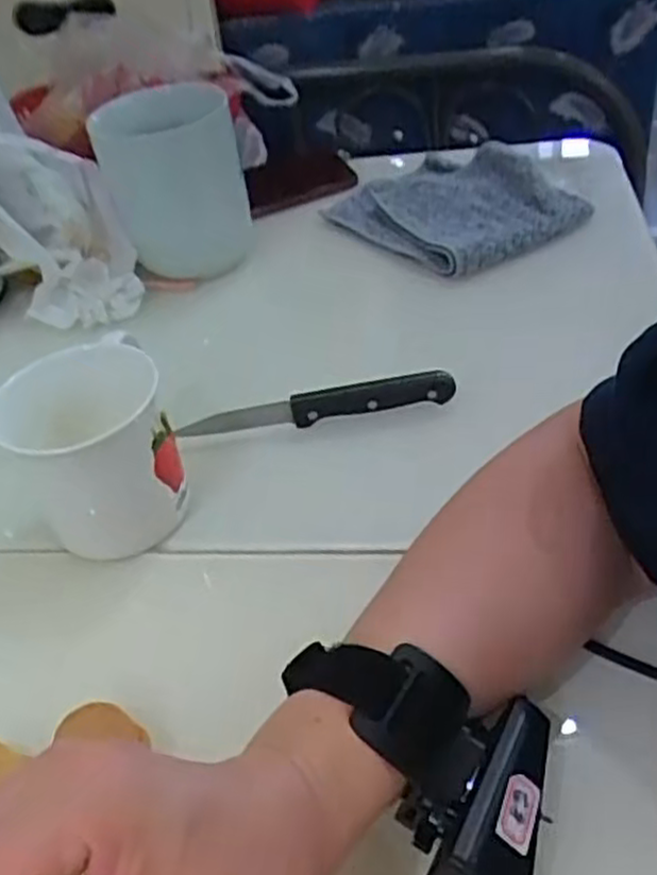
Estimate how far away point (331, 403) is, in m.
0.461
